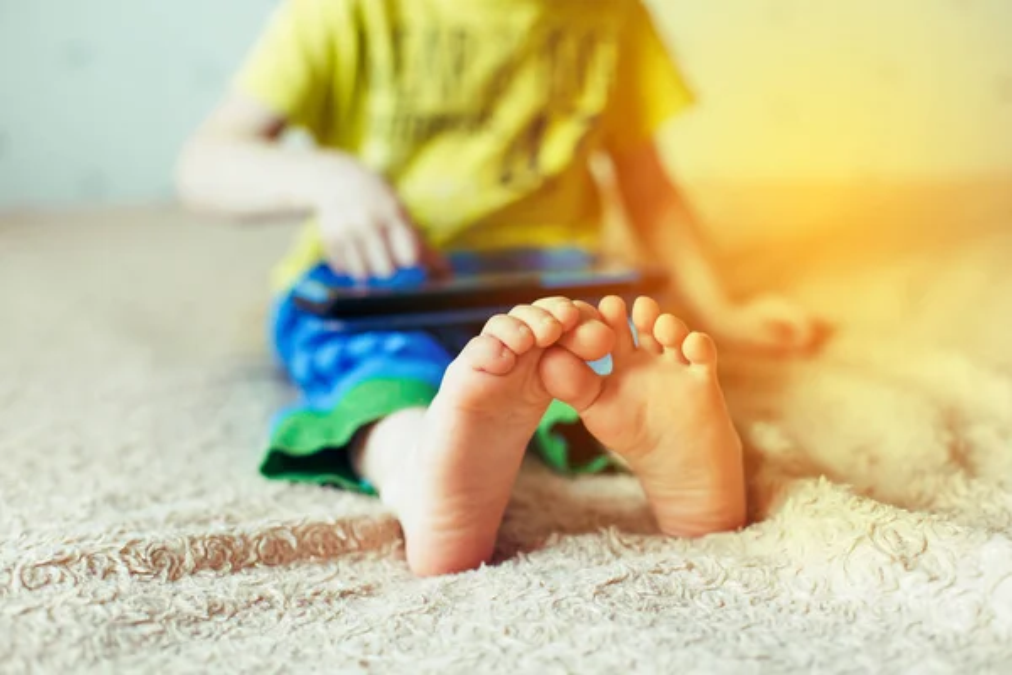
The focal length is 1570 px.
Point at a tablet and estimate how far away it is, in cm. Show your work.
Location: (469, 296)
Opposite edges: (304, 309), (665, 279)
Size in the image = √((665 − 304)² + (309 − 279)²) = 362 px
Actual size ≈ 24.0 cm
Distance = focal length × actual size / size in the image = 1570 × 24.0 / 362 = 104.1 cm
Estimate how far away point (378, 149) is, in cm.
118.5
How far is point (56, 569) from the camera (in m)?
0.78
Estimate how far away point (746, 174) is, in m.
1.38
